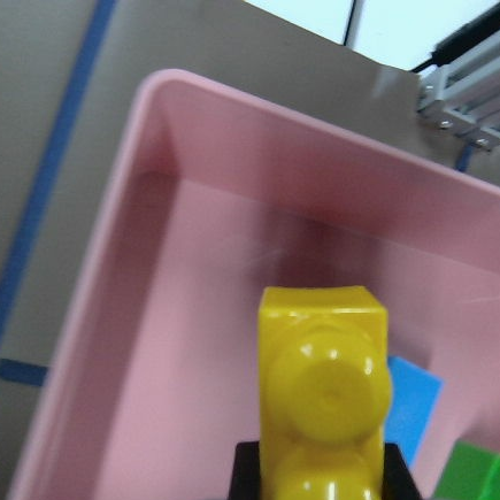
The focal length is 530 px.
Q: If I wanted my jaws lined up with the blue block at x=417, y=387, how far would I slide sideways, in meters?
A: 0.063 right
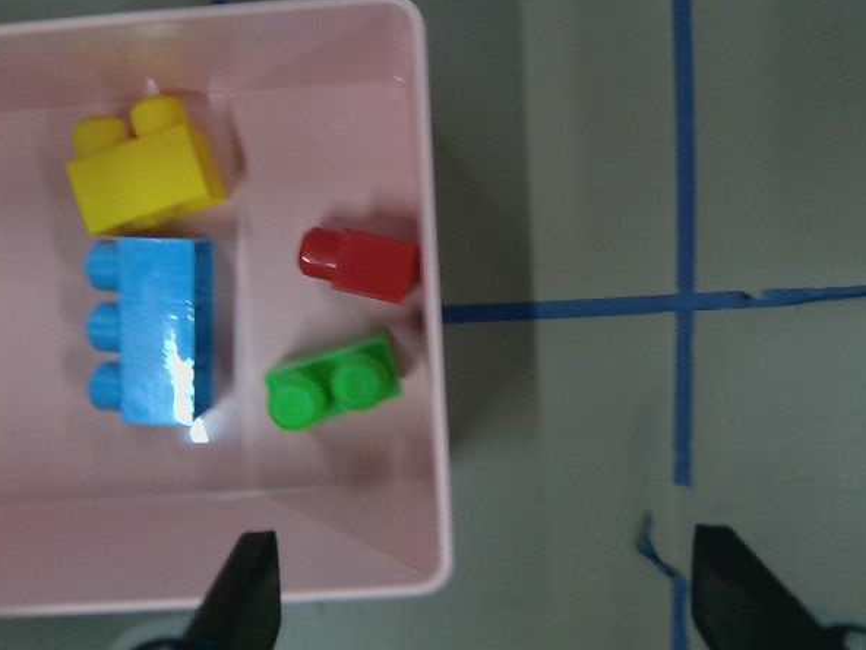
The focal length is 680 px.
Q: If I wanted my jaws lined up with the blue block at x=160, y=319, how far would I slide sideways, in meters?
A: 0.148 left
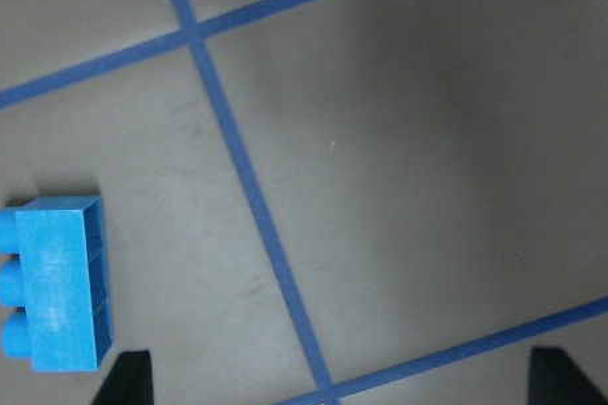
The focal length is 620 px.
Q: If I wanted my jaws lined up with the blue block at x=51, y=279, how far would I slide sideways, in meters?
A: 0.151 left
